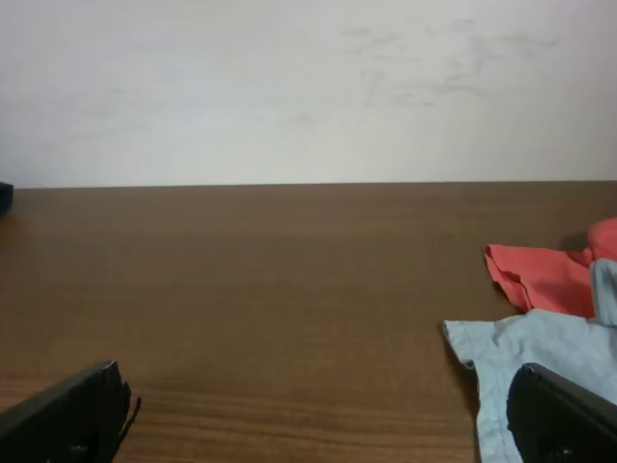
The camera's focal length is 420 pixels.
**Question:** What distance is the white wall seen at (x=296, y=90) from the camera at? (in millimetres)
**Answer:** 559 mm

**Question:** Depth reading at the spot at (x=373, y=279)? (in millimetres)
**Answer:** 411 mm

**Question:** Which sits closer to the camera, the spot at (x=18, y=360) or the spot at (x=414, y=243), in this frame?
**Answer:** the spot at (x=18, y=360)

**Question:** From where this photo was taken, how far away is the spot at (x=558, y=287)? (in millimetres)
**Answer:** 374 mm

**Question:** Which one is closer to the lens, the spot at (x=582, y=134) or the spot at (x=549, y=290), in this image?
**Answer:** the spot at (x=549, y=290)

